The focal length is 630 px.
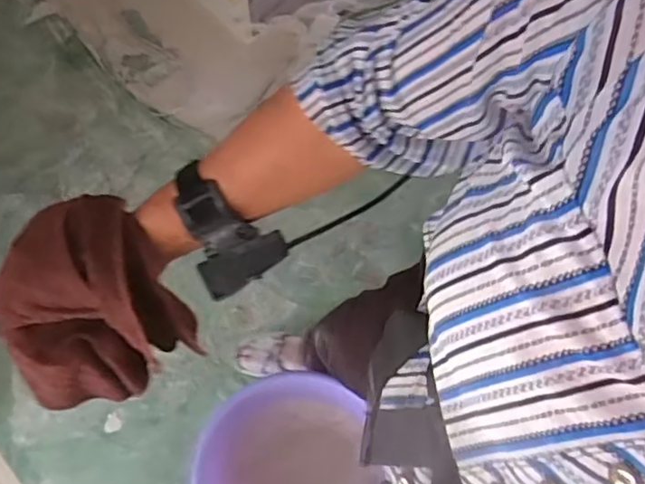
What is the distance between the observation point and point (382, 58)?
376mm

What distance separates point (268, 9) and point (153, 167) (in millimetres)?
567

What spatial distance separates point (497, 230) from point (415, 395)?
146 mm

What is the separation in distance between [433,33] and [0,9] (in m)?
1.796

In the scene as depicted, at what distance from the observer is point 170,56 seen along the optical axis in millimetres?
1681

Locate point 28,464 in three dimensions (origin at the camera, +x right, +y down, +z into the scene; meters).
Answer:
(-0.582, 0.440, 1.254)

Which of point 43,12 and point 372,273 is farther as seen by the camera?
point 43,12

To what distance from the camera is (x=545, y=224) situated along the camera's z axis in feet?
0.769

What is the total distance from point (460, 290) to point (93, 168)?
1.388 m

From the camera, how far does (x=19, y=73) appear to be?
1.670 m

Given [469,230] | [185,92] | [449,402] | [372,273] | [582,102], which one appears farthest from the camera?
[185,92]

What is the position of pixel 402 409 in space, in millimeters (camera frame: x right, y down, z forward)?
(47, 98, 370)

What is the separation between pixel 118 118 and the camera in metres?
1.566

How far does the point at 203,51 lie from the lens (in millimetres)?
1654

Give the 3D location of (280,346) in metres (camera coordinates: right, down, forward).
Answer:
(-0.085, 0.212, 1.287)

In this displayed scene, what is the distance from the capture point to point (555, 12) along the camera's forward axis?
236mm

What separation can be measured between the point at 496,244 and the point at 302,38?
1555 mm

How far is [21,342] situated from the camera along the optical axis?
49.6cm

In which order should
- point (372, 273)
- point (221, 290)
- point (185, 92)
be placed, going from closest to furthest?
point (221, 290) < point (372, 273) < point (185, 92)

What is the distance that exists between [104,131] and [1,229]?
12.97 inches

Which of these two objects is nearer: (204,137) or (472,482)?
(472,482)

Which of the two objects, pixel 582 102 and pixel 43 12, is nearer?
pixel 582 102

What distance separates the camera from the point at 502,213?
0.852 feet
